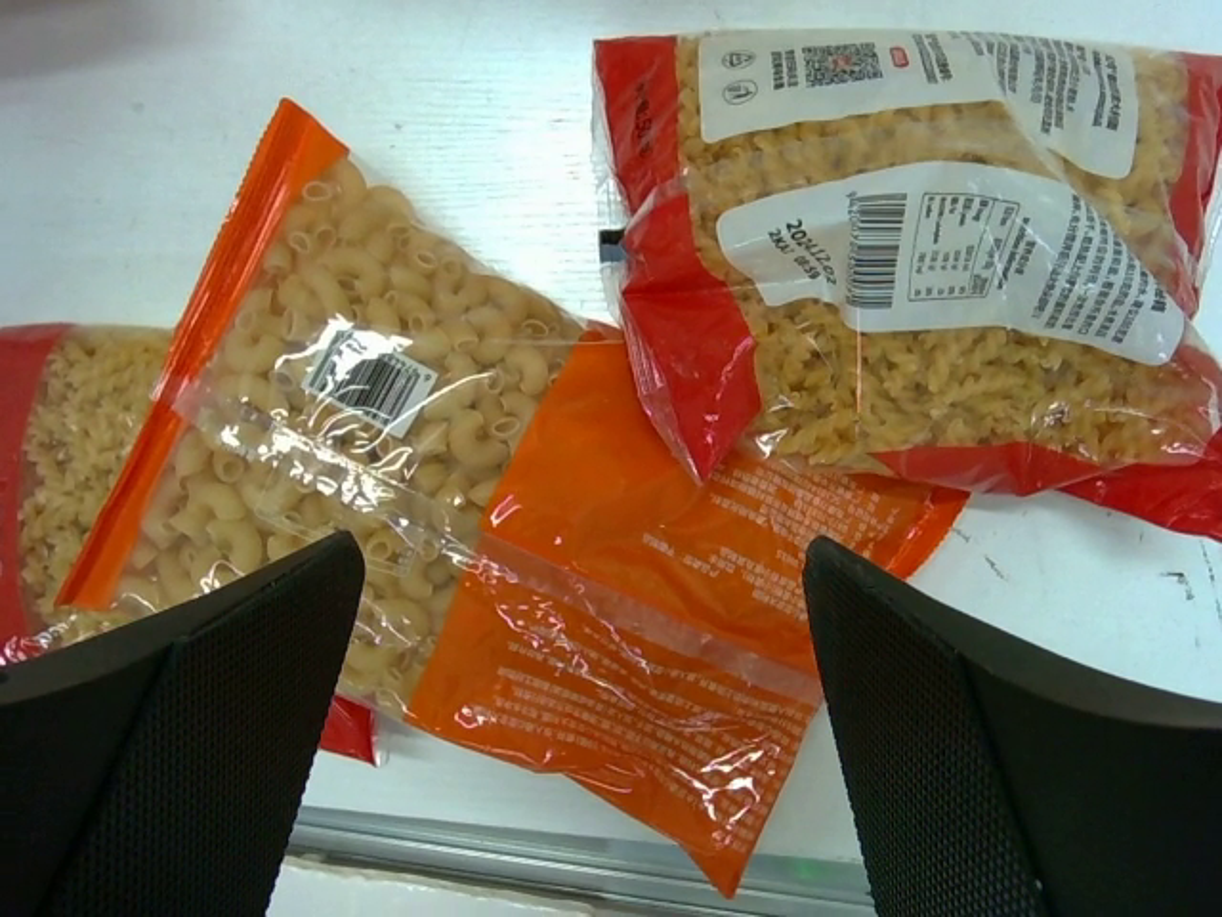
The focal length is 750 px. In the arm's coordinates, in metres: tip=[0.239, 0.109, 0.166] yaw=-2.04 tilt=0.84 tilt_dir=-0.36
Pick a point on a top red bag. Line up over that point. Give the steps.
Top red bag: pixel (913, 247)
Going straight down, the gripper lands at: (634, 500)
Offset right in the picture: about 0.082 m
Offset up in the picture: about 0.075 m
Picture right, in the arm's axes = (cos(yaw), sin(yaw)) = (cos(-2.04), sin(-2.04)) = (-0.452, -0.892)
Picture up, in the arm's axes = (-sin(yaw), cos(yaw)) = (0.892, -0.452)
Move = offset right * picture right + offset up * picture up = 0.082 * (-0.452, -0.892) + 0.075 * (0.892, -0.452) = (0.030, -0.107) m
Goal = tip + move = (0.239, 0.109) + (0.030, -0.107) = (0.269, 0.002) m
Length of the move = sqrt(0.030^2 + (-0.107)^2) = 0.111 m
Already lined up (within 0.02 m)? 0.111 >= 0.02, so no
